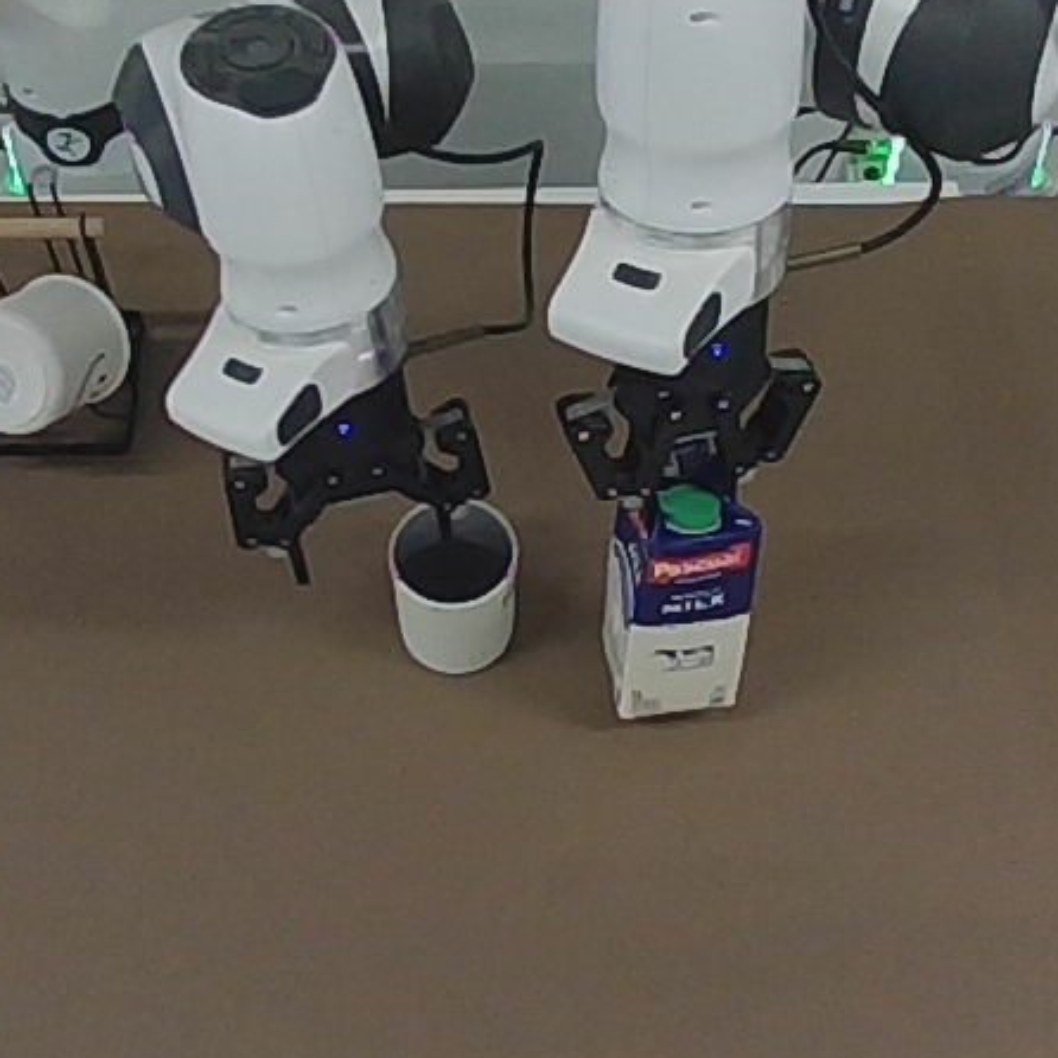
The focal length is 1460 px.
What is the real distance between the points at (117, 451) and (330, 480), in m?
0.347
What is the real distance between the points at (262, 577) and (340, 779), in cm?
16.6
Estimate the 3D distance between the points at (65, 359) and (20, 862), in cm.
32.0
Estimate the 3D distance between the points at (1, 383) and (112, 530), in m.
0.138
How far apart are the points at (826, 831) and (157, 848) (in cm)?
41.9
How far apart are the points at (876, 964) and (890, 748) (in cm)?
14.4
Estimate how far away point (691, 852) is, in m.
0.910
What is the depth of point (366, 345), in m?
0.719
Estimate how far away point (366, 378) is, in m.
0.733
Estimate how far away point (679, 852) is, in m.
0.909
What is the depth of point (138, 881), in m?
0.892
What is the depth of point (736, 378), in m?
0.708
